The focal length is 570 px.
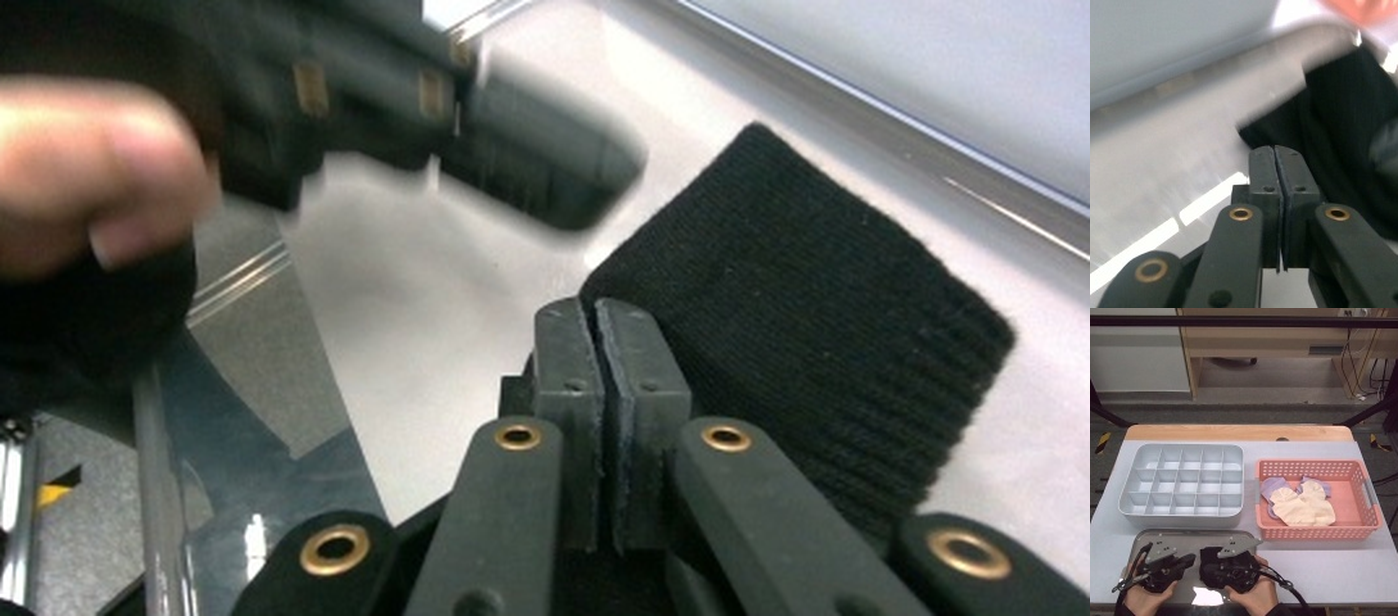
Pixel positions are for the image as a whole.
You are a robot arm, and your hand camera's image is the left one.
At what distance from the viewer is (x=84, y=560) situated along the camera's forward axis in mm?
921

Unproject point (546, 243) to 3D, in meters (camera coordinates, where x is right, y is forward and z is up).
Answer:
(0.000, 0.174, 0.020)

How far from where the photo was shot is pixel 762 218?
0.330ft

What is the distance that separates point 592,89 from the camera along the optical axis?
8.25 inches

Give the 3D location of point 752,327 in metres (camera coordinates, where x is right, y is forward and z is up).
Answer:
(0.035, 0.097, -0.003)

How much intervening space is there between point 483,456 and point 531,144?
6.9 cm

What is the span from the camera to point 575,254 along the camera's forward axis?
0.169 metres

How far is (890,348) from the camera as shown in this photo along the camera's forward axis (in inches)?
3.68

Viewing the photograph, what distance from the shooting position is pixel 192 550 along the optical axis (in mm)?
145

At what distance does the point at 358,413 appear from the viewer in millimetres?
157

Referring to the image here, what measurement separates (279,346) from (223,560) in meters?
0.063

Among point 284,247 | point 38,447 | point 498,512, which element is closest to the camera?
point 498,512

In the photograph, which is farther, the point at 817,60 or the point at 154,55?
the point at 817,60

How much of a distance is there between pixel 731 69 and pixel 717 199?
0.116m

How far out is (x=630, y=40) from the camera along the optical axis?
0.725 feet

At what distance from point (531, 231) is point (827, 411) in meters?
0.109

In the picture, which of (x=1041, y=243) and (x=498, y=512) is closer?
(x=498, y=512)
